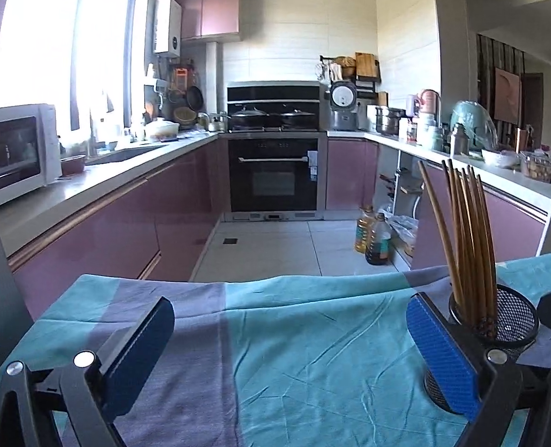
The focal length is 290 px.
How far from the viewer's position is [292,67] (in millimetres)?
2533

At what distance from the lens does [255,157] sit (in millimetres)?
2356

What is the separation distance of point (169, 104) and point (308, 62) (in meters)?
1.394

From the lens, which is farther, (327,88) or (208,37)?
(327,88)

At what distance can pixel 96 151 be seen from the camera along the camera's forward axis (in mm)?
1294

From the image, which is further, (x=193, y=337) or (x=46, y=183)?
(x=46, y=183)

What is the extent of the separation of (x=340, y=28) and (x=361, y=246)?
7.056ft

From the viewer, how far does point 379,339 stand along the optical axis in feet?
0.949

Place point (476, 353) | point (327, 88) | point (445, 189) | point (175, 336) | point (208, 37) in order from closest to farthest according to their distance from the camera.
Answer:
point (476, 353) → point (175, 336) → point (445, 189) → point (208, 37) → point (327, 88)

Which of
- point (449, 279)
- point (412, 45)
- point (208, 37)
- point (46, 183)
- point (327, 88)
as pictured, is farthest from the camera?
point (327, 88)

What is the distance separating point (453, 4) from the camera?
1.248m

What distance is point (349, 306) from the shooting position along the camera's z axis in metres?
0.337

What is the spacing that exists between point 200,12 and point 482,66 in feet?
10.556

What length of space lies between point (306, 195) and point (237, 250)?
811 mm

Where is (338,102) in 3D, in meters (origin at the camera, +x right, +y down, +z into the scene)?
(0.575, -1.125, 2.471)

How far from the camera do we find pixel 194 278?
1.681 metres

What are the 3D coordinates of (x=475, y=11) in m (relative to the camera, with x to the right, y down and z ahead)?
(2.074, -2.224, 1.854)

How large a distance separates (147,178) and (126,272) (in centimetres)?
37.9

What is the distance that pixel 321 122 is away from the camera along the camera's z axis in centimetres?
258.3

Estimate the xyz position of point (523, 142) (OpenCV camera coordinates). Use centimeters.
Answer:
(122.6, -39.7, 99.9)

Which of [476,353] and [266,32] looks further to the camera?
[266,32]

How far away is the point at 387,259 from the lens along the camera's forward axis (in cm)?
183.9

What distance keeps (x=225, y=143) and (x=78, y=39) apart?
145.4 cm
